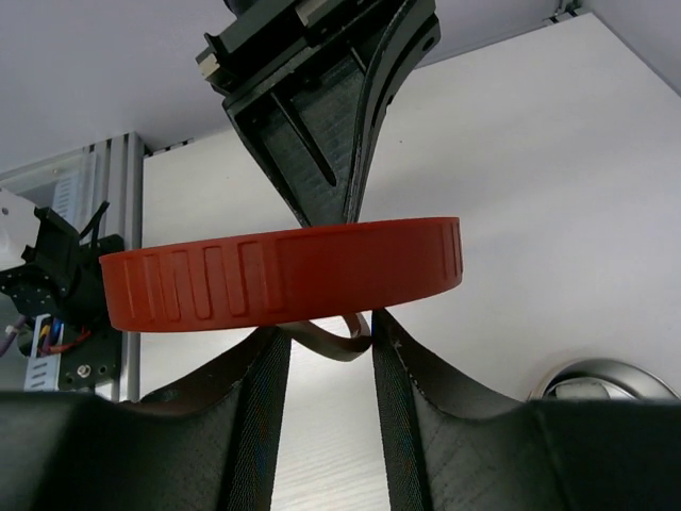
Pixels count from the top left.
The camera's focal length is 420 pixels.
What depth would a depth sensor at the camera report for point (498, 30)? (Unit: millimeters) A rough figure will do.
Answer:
654 mm
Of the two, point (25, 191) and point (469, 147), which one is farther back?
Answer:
point (25, 191)
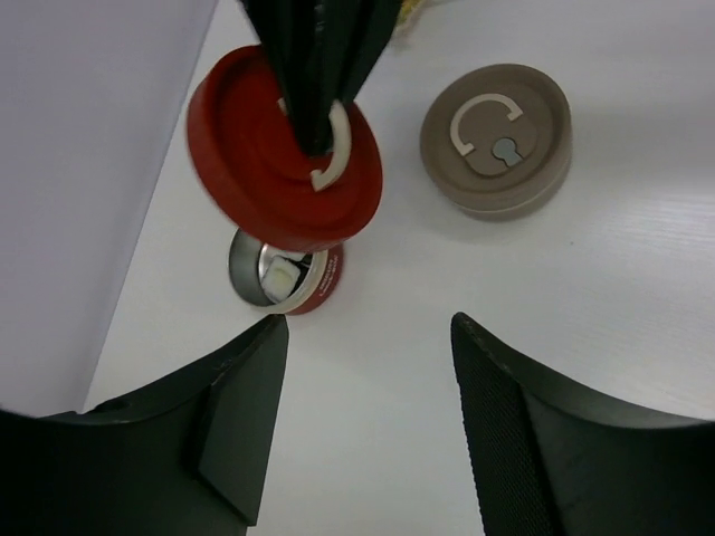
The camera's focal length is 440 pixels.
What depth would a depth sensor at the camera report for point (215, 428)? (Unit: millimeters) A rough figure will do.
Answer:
82 mm
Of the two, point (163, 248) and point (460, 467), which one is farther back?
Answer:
point (163, 248)
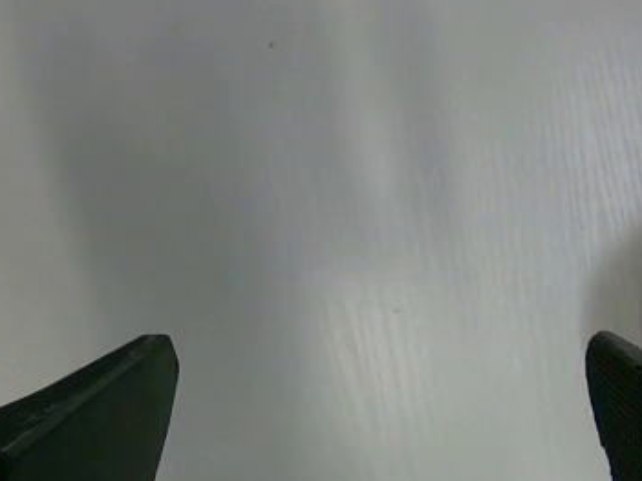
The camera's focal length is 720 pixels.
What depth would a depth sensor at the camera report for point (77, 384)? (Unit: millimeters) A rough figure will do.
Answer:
114 mm
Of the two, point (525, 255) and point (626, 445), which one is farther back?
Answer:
point (525, 255)
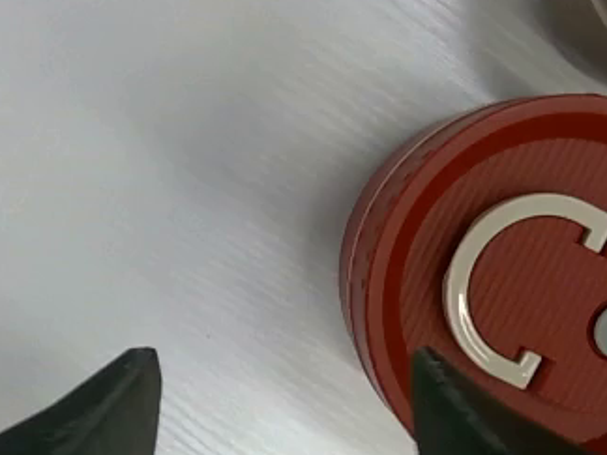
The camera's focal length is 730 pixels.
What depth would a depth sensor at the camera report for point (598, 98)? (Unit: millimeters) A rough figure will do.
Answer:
200 mm
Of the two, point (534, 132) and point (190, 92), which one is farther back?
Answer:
point (190, 92)
